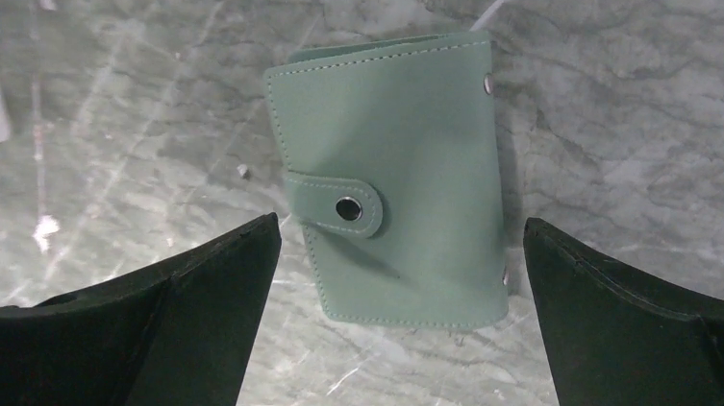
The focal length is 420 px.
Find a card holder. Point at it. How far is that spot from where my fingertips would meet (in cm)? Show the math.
Where the fingertips would meet: pixel (399, 226), depth ≈ 14.9 cm
Card holder: pixel (383, 108), depth ≈ 13.6 cm
Forward = object depth - fingertip depth = 13.6 - 14.9 = -1.3 cm
Right of the fingertips ≈ -0.5 cm
Down from the fingertips ≈ -4.0 cm
Straight-line distance = sqrt(forward^2 + right^2 + down^2) = sqrt((-1.3)^2 + (-0.5)^2 + (-4.0)^2) = 4.2 cm
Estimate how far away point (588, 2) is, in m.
0.124
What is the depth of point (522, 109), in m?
0.140
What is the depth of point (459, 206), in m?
0.143
